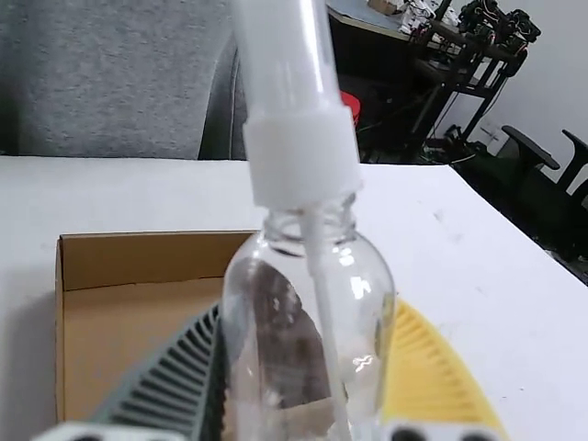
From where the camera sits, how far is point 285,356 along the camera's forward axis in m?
0.129

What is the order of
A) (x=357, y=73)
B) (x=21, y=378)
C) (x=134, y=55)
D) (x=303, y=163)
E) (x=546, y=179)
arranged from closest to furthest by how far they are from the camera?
(x=303, y=163) → (x=21, y=378) → (x=134, y=55) → (x=546, y=179) → (x=357, y=73)

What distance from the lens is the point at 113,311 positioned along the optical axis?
0.306 meters

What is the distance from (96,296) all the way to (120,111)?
7.88 inches

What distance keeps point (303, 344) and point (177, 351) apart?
0.039 meters

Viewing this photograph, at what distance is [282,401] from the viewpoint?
0.132 metres

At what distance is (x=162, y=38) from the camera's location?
0.393 metres

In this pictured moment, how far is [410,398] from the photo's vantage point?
0.380ft

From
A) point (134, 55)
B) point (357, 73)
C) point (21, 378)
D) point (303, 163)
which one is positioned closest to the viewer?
point (303, 163)

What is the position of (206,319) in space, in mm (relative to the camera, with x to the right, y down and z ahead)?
(-31, 34, 142)

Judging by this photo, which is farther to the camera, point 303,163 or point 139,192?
point 139,192

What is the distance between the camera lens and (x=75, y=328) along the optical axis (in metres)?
0.288

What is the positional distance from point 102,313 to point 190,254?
7.5cm

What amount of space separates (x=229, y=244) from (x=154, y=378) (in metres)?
0.224

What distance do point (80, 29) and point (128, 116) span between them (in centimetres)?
9.0

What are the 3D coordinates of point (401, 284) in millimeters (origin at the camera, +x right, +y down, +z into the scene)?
(109, 65, 427)

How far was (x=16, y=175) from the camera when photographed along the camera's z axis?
389mm

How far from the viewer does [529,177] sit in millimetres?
1411

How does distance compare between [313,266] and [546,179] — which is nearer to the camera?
[313,266]

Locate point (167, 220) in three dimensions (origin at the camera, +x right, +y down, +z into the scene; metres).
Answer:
(-0.124, -0.001, 0.401)

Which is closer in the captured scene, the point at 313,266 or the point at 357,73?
the point at 313,266

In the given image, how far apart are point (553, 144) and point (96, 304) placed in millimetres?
2111

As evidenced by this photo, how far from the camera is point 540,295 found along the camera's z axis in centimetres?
48.6
